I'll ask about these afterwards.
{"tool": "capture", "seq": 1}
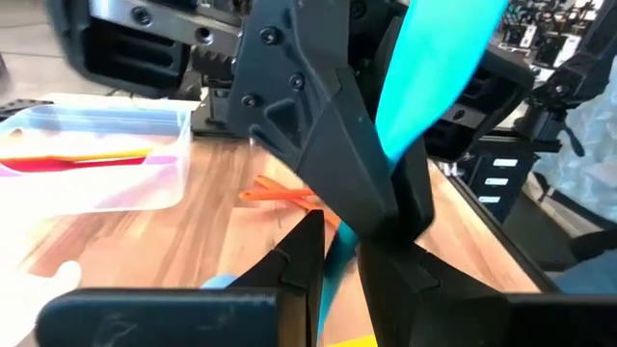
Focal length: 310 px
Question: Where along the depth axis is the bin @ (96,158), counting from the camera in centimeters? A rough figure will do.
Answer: I'd say 37 cm.

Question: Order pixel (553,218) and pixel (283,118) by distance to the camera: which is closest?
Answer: Pixel (283,118) is nearer.

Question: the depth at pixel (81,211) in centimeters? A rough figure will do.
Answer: Roughly 35 cm.

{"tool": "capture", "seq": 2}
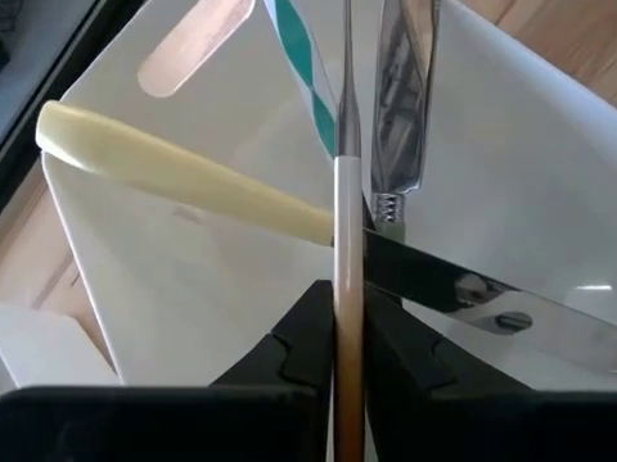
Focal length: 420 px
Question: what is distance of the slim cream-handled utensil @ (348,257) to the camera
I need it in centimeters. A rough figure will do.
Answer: Close to 9 cm.

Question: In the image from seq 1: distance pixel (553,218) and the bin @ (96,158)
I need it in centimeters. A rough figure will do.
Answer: approx 236 cm

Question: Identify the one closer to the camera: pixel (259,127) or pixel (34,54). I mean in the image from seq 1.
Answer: Pixel (259,127), by the look of it.

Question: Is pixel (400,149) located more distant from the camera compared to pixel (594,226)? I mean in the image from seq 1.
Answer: no

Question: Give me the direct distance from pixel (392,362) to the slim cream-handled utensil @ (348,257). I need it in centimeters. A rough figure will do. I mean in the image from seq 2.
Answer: roughly 2 cm

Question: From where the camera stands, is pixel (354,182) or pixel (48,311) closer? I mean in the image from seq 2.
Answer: It's pixel (354,182).

